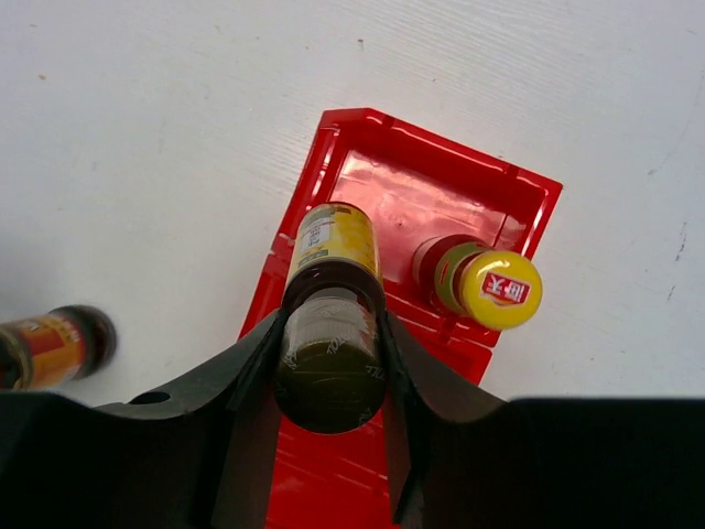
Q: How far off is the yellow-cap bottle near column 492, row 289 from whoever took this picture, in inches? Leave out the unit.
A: 7.0
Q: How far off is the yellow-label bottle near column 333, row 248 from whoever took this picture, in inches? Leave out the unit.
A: 6.1
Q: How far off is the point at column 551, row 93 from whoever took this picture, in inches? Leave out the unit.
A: 13.9
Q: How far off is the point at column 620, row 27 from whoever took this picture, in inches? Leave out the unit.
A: 13.7
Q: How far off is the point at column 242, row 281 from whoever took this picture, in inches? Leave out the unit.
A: 15.0
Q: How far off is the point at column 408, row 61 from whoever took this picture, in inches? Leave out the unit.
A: 14.2
